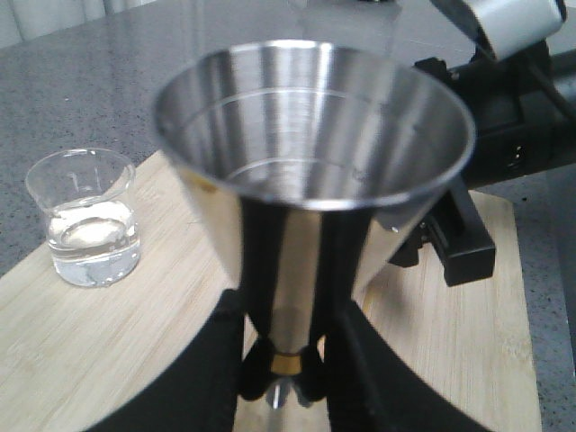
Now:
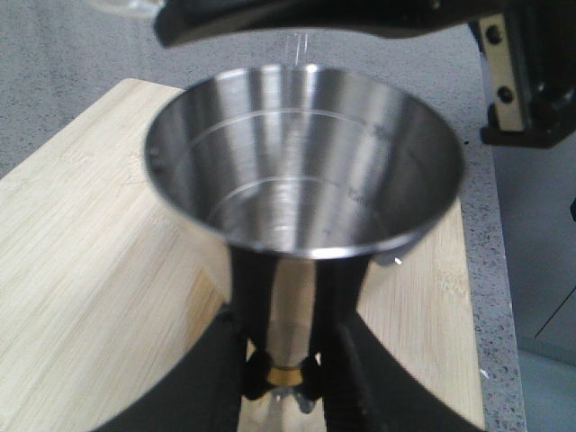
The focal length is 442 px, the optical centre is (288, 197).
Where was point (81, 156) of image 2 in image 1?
[153, 193]
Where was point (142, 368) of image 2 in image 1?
hidden
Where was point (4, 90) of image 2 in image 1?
[84, 127]
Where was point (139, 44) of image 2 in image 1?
hidden
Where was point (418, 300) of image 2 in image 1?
[479, 362]
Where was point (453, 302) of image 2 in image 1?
[515, 367]
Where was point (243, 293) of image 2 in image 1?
on the gripper
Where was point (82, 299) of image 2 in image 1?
[152, 333]
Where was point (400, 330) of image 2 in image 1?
[461, 393]
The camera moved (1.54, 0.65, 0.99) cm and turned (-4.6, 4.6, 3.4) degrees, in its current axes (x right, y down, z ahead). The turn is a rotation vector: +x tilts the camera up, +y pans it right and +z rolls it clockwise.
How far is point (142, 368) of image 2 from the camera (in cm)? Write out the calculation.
Same point in image 1: hidden, so can't triangulate
Depth ≈ 18.9 cm
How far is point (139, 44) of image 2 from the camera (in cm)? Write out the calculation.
Same point in image 1: hidden, so can't triangulate
Depth ≈ 48.1 cm
